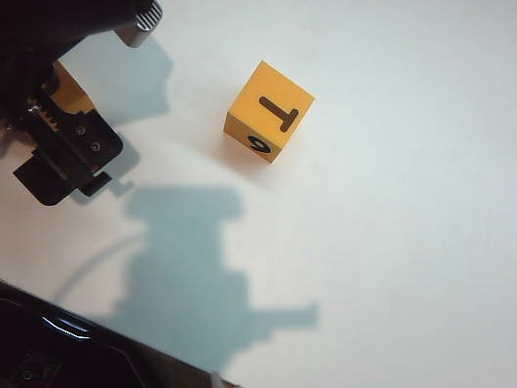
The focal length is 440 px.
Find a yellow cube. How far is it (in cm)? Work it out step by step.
Location: (271, 105)
Opposite edges: (239, 93), (294, 130)
Size in pixels = sqrt((294 - 239)^2 + (130 - 93)^2) = 66 px
Actual size ≈ 5.0 cm
Distance from the camera = focal length * actual size / size in pixels = 440 * 5.0 / 66 = 33.3 cm
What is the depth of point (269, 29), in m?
0.399
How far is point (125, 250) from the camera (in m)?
0.364
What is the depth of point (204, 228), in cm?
37.7
